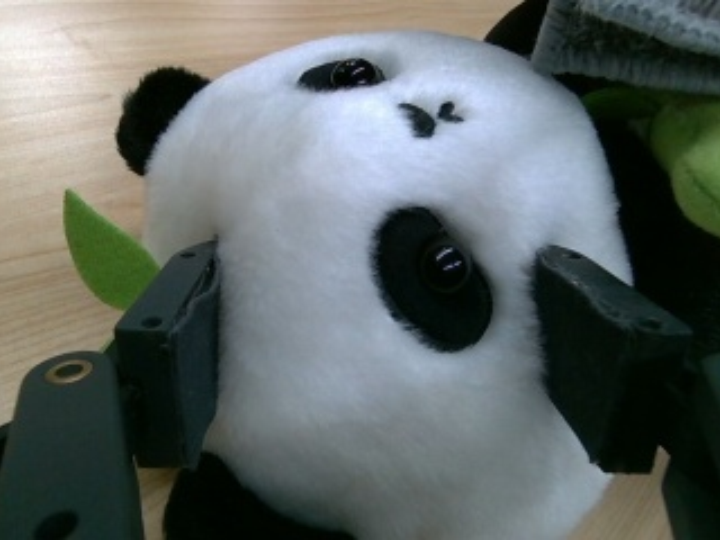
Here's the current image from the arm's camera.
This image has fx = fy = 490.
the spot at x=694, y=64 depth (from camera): 111 millimeters.
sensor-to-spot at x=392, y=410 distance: 101 millimeters.
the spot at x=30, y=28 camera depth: 204 millimeters.
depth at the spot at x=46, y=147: 171 millimeters.
